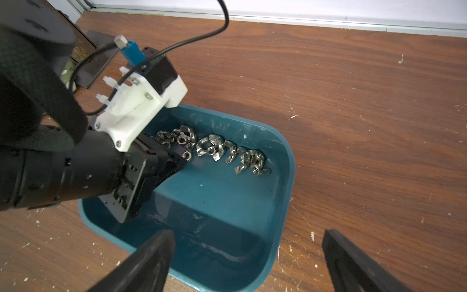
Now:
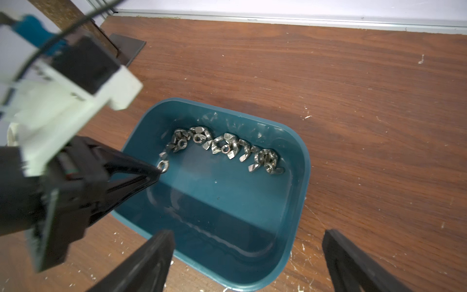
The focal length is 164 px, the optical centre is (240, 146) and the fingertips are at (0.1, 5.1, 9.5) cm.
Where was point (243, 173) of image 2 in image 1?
[229, 175]
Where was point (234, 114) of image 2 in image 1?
[219, 115]
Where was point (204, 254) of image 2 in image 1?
[188, 261]
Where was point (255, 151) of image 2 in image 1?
[241, 153]
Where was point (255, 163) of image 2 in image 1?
[241, 165]
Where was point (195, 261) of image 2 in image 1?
[177, 271]
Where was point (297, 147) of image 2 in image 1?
[282, 148]
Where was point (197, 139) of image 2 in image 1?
[181, 141]
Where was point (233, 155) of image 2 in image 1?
[219, 157]
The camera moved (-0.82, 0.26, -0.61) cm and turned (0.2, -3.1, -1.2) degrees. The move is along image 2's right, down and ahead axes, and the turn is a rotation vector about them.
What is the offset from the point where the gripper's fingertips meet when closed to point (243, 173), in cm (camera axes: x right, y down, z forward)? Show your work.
Same point in image 1: (229, 175)
Lens distortion: small
With the camera's turn undone = (229, 175) rotated by (-0.2, 3.1, 1.2) degrees = (237, 175)
Disparity in x = 237 − 243 = -6 px, too small to triangulate
Depth ≈ 25.0 cm
Right of the camera ≈ 0.4 cm
Down from the camera ≈ 3.8 cm
Offset = (right, down, depth) − fingertips = (0.4, 3.8, 25.0) − (0.1, 5.1, 9.5) = (0.3, -1.3, 15.5) cm
Would closing now pinch that exact spot? no
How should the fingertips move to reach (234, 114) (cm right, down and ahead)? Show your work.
Same point in image 1: (219, 115)
Lens distortion: small
With the camera's turn undone = (219, 115) rotated by (-0.2, 3.1, 1.2) degrees = (229, 115)
Disparity in x = 229 − 234 = -5 px, too small to triangulate
Depth ≈ 21.5 cm
Right of the camera ≈ -0.7 cm
Down from the camera ≈ -3.9 cm
Offset = (right, down, depth) − fingertips = (-0.7, -3.9, 21.5) − (0.1, 5.1, 9.5) = (-0.8, -9.0, 12.0) cm
Would closing now pinch that exact spot? no
